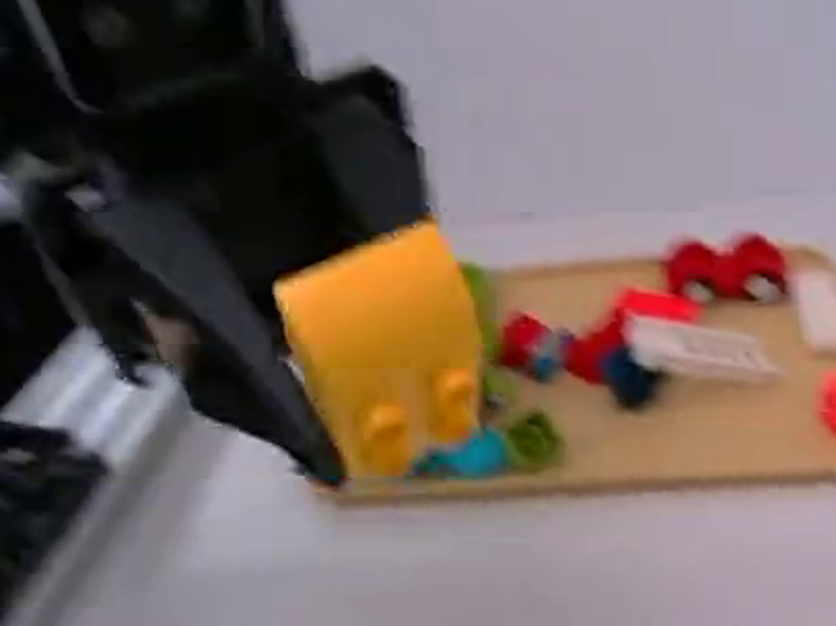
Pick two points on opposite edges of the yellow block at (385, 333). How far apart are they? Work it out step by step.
Physical size ≈ 4.1 cm
Edges: (353, 250), (428, 446)
Size in the image = √((428 - 353)² + (446 - 250)²) = 210 px
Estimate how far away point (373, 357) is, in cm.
14.2
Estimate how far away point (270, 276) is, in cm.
22.1
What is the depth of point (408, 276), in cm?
14.3
